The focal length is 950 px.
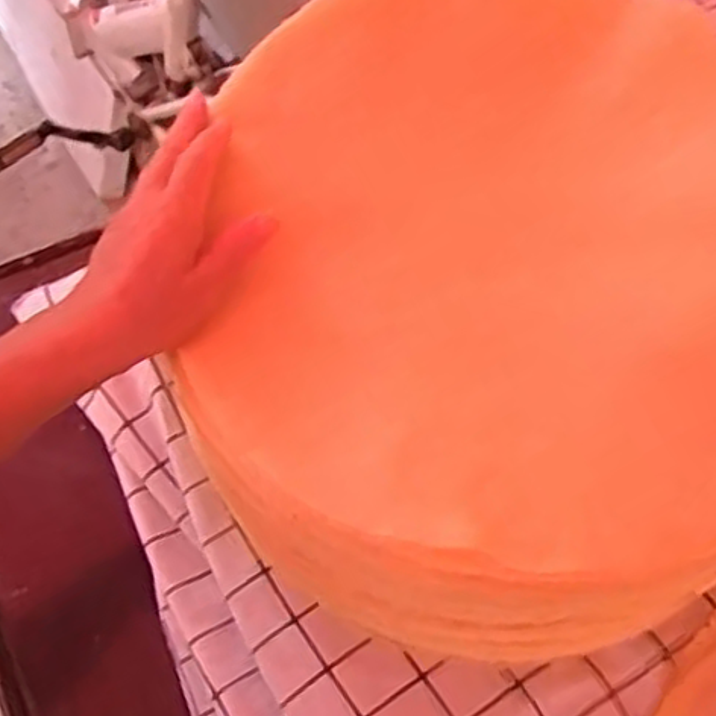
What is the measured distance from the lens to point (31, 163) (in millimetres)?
1629

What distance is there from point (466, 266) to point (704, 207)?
0.13 meters

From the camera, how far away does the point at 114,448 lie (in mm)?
614

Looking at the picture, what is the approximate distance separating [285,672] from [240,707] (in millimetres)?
40

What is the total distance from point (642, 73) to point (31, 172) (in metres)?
1.32

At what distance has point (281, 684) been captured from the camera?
538 mm

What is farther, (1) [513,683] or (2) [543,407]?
(1) [513,683]

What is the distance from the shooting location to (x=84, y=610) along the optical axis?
744 mm

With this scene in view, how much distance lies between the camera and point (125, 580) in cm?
75.4

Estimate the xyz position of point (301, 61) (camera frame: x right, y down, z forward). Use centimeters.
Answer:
(-3.1, -16.3, 52.9)

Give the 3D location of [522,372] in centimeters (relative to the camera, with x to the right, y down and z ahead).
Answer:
(8.4, 0.7, 48.1)

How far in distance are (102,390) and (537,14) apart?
0.35m

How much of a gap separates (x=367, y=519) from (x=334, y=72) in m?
0.25

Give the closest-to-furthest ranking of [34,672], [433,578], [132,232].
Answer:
1. [433,578]
2. [132,232]
3. [34,672]

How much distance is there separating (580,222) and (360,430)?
17.5cm

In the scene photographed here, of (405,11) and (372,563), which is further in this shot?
(405,11)

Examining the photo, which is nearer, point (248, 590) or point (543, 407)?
point (543, 407)

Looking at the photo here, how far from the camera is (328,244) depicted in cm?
51.1

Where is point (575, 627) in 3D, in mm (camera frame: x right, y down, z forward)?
(110, 136, 473)

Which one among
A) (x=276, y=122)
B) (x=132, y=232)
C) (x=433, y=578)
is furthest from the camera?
(x=276, y=122)

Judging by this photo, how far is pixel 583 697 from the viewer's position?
528mm

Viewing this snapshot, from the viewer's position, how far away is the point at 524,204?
1.716 feet

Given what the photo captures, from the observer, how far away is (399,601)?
457 millimetres
